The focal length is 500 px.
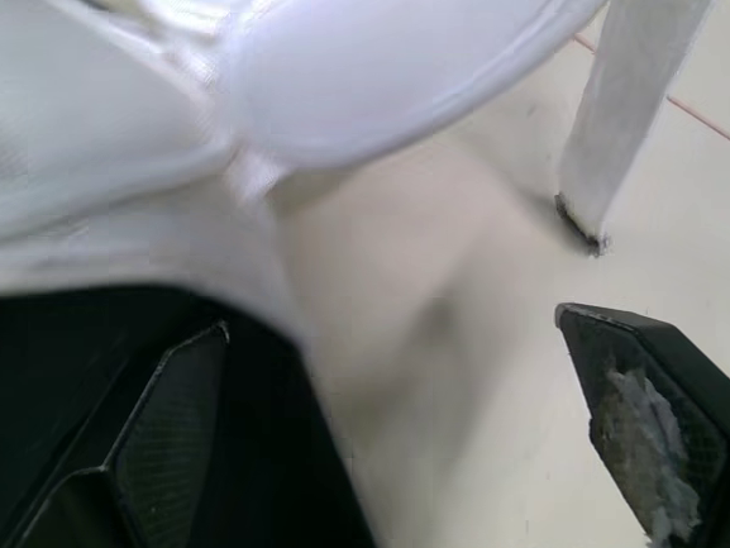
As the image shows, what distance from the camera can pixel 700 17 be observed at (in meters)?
0.092

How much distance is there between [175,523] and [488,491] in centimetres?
8.2

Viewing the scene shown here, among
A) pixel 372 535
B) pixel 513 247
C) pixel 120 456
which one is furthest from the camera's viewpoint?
pixel 513 247

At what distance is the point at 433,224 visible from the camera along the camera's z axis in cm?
15.6

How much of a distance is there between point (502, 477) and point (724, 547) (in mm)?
69

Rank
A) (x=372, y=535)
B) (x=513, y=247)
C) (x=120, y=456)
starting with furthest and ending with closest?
1. (x=513, y=247)
2. (x=372, y=535)
3. (x=120, y=456)

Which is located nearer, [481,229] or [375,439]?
[375,439]

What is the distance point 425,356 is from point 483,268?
0.035 meters

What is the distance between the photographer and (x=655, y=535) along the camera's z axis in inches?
2.73

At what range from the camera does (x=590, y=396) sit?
3.51 inches

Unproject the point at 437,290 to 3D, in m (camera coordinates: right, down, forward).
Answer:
(0.021, 0.005, 0.147)

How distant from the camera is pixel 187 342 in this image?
0.079 metres

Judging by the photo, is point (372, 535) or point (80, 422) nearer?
point (80, 422)

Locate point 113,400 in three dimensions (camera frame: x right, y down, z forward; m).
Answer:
(-0.034, 0.017, 0.066)

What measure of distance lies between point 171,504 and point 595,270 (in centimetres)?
14.3

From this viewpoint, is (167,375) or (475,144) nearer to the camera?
(167,375)

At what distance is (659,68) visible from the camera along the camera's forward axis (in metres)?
0.104

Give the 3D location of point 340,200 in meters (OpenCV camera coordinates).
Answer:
(-0.007, -0.022, 0.152)

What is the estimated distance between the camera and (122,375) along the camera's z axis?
7.0cm

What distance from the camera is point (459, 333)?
142 mm

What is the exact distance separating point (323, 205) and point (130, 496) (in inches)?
4.06

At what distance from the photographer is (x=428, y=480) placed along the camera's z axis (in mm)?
123
